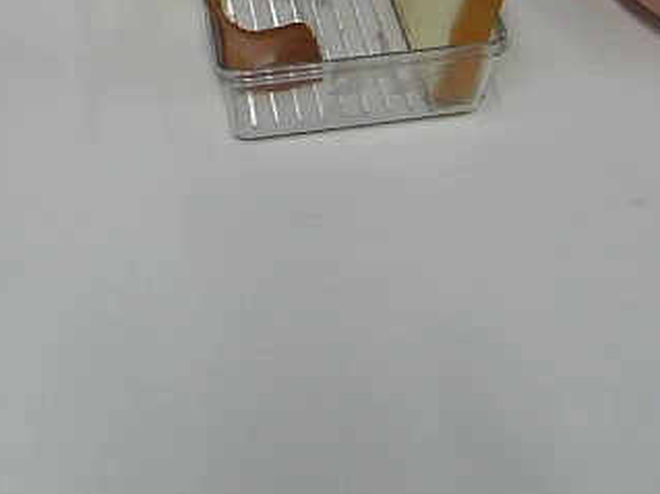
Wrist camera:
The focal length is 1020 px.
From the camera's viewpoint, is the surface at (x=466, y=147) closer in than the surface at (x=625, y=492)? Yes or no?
no
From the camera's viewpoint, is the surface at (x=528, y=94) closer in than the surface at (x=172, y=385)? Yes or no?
no
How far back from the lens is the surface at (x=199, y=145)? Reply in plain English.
The surface at (x=199, y=145) lies at roughly 0.473 meters from the camera.
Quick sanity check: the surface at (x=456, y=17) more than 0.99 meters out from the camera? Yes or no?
no
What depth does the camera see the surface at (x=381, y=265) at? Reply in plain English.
Along the camera's viewing axis, the surface at (x=381, y=265) is 0.438 meters out.
